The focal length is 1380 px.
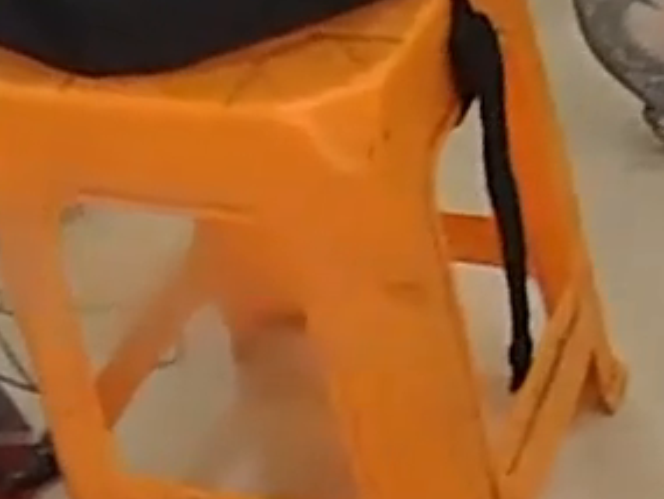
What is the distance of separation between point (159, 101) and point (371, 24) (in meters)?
0.138

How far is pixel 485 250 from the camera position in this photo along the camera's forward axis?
124.8cm

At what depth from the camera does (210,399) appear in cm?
129.0

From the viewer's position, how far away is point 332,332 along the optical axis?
851mm

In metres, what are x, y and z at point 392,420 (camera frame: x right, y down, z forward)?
(0.039, 0.110, 0.879)

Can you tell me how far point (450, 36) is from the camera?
863 mm

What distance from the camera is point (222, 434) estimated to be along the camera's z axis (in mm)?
1265

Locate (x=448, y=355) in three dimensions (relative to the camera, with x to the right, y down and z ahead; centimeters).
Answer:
(7.4, 6.8, 87.6)

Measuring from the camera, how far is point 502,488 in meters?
0.991

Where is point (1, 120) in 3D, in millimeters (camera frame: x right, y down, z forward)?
(-203, -79, 869)

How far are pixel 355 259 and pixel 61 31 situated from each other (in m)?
0.233

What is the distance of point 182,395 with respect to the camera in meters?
1.295

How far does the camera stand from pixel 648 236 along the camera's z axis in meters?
1.376

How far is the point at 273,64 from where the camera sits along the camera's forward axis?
835mm

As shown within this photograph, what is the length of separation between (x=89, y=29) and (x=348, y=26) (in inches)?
6.37
